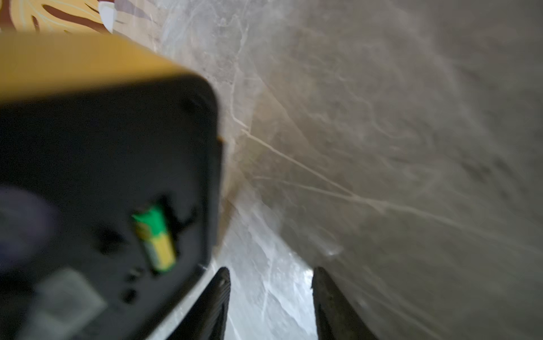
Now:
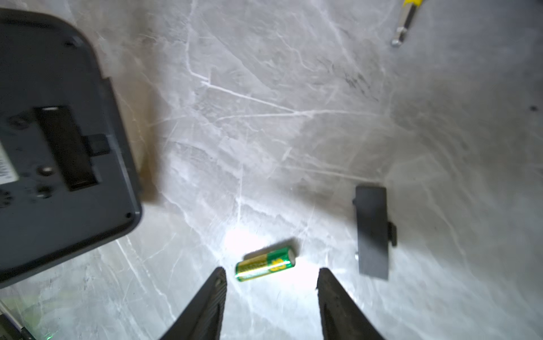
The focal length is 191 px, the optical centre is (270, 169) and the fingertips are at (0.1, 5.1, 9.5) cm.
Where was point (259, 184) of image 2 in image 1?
[292, 278]
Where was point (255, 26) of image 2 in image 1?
[308, 65]
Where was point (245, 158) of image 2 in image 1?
[277, 236]
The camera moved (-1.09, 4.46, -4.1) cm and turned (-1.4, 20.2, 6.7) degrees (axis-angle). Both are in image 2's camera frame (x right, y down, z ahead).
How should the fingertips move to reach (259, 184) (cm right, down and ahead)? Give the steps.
Match in image 1: (292, 278)
Lens distortion: small
Corrected for the turn = (292, 278) rotated by (1.4, -20.2, -6.7) degrees = (237, 274)
Disparity in y = 274 - 184 = 90 px
Pixels from centre = 274 - 169 = 105 px
Depth = (focal length * move down - pixels from centre * move ahead) / disparity = (191 * 4.46 - 105 * (-4.1)) / 90 = (851.86 - (-430.5)) / 90 = 1282.36 / 90 = 14.2 cm
Right of the camera = (x - centre x) * depth / focal length = (259 - 270) * 14.2 / 191 = -0.8 cm
Down from the camera = (y - centre y) * depth / focal length = (184 - 169) * 14.2 / 191 = 1.1 cm
From the fingertips = (right, down, depth) - fingertips = (-0.8, 1.1, 14.2) - (0.1, 5.1, 9.5) = (-0.9, -4.0, 4.7) cm
Would the fingertips close on that exact spot? no
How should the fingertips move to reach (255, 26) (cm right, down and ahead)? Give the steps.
Match in image 1: (308, 65)
Lens distortion: small, but non-square pixels can throw off triangulation
Depth: about 14.2 cm
Right of the camera: about -1.1 cm
Down from the camera: about -9.9 cm
From the fingertips = (right, down, depth) - fingertips = (-1.1, -9.9, 14.2) - (0.1, 5.1, 9.5) = (-1.2, -15.0, 4.7) cm
Would the fingertips close on that exact spot? no
